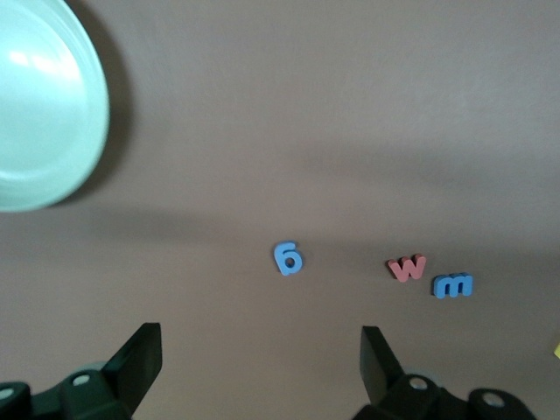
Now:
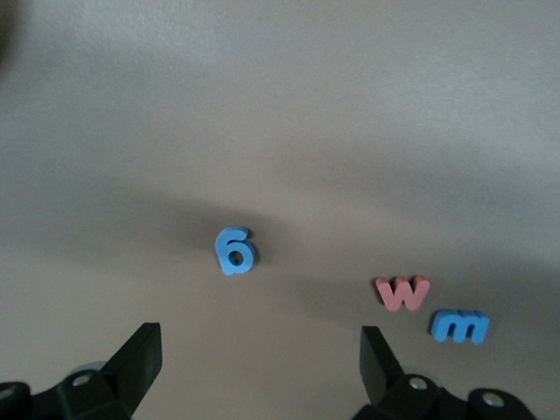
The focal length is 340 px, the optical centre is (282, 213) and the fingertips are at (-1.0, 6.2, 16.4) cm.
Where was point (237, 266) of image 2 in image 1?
[291, 268]
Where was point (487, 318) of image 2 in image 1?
[471, 276]
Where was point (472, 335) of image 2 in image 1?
[462, 290]
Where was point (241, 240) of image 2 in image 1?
[292, 249]
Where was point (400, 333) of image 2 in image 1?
[411, 298]
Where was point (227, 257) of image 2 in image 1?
[283, 263]
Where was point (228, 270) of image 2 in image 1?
[285, 272]
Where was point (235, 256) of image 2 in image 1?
[289, 261]
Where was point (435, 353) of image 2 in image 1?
[437, 308]
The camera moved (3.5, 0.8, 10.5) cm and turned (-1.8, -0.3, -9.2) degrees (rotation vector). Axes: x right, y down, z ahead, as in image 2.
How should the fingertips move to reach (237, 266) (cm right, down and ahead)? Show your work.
Same point in image 1: (291, 268)
Lens distortion: small
Corrected for the turn = (291, 268) rotated by (1.8, 0.3, 9.2) degrees = (285, 258)
Shift in x = 285 - 237 = 48 px
Pixels from centre = 285 - 282 = 3 px
Depth = (focal length * move right - pixels from centre * move ahead) / shift = (340 * 3.5 - 3 * 10.5) / 48 = (1190 - 31.5) / 48 = 1158.5 / 48 = 24.1 cm
Right of the camera = (x - centre x) * depth / focal length = (237 - 282) * 24.1 / 340 = -3.2 cm
Down from the camera = (y - centre y) * depth / focal length = (266 - 213) * 24.1 / 340 = 3.8 cm
From the fingertips = (right, down, depth) - fingertips = (-3.2, 3.8, 24.1) - (-1.0, 6.2, 16.4) = (-2.2, -2.4, 7.7) cm
Between the fingers? no
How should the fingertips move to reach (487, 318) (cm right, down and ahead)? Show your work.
Same point in image 1: (471, 276)
Lens distortion: small
Corrected for the turn = (471, 276) rotated by (1.8, 0.3, 9.2) degrees = (460, 295)
Shift in x = 460 - 487 = -27 px
Pixels from centre = 460 - 282 = 178 px
Depth = (focal length * move right - pixels from centre * move ahead) / shift = (340 * 3.5 - 178 * 10.5) / (-27) = (1190 - 1869) / (-27) = -679 / (-27) = 25.1 cm
Right of the camera ≈ 15.3 cm
Down from the camera ≈ 7.9 cm
From the fingertips = (right, down, depth) - fingertips = (15.3, 7.9, 25.1) - (-1.0, 6.2, 16.4) = (16.3, 1.7, 8.7) cm
Between the fingers? no
